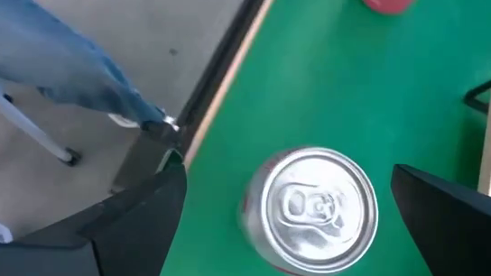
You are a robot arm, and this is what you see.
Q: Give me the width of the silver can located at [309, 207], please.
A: Probably around 5.8 cm.
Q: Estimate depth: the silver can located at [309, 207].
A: It's roughly 12.7 cm from the lens.
